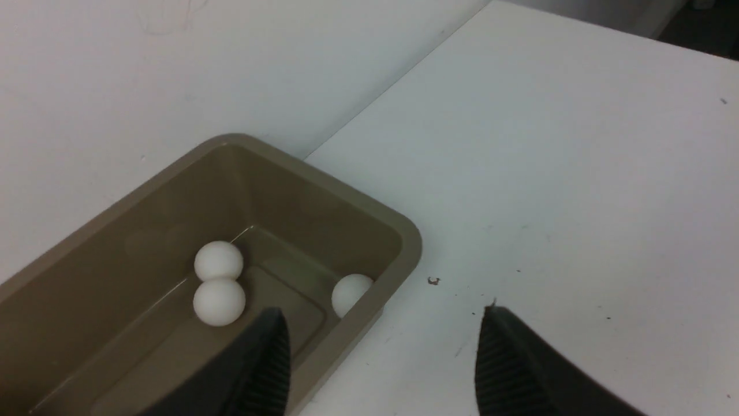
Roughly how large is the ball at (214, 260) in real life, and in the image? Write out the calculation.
Real size ≈ 4.0 cm
Endpoints: (194, 262), (243, 258)
Size in pixels = sqrt((243 - 194)^2 + (262 - 258)^2) = 49 px
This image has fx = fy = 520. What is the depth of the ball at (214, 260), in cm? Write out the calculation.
Distance = focal length * real size / size in pixels = 520 * 4.0 / 49 = 42.4 cm
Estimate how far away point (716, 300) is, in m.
0.425
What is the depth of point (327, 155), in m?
0.588
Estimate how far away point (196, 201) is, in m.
0.455
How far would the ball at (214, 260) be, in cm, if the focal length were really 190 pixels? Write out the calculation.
Distance = focal length * real size / size in pixels = 190 * 4.0 / 49 = 15.5 cm
